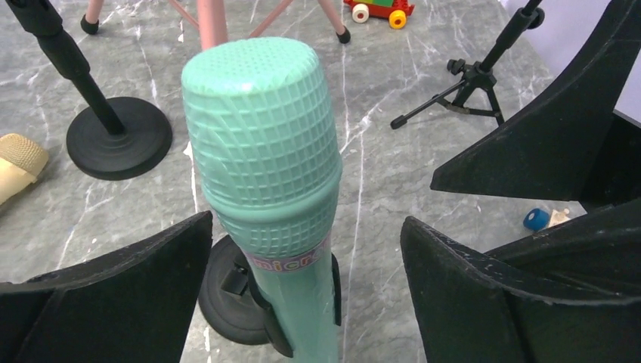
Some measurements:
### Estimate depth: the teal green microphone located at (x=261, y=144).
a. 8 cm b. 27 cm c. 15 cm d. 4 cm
a.

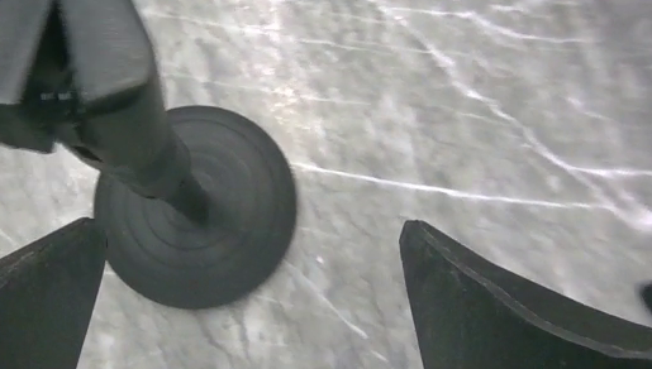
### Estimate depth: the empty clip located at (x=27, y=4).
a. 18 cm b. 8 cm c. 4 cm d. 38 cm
b.

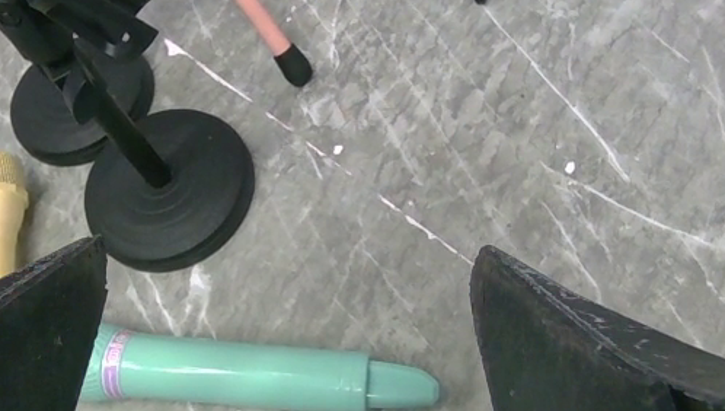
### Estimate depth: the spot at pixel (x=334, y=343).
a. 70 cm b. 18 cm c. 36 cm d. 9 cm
c.

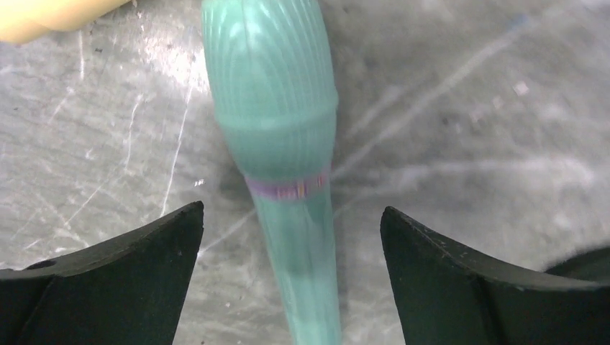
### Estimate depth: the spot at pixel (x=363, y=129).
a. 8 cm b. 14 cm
b.

